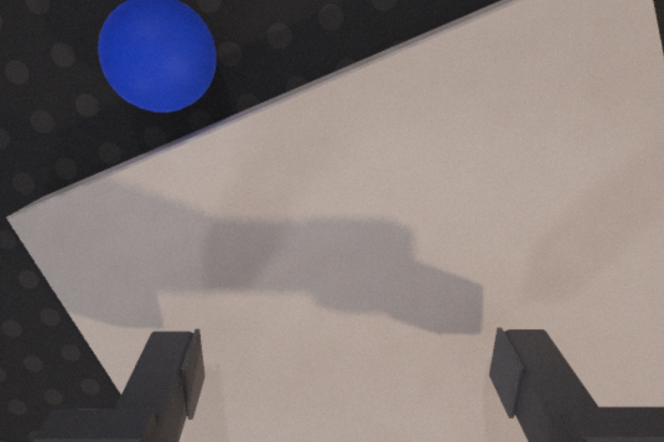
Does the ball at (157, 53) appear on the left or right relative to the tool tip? Confirmed: left.
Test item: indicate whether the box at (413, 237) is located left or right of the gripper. Right for the box at (413, 237).
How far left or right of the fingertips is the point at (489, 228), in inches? It comes to 1.8 in to the right.
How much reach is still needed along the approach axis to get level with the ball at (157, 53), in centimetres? 1.3 cm from the fingertips.
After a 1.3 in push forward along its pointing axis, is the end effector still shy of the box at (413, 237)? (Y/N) N
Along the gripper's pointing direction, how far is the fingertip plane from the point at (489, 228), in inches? 0.7 in or so.
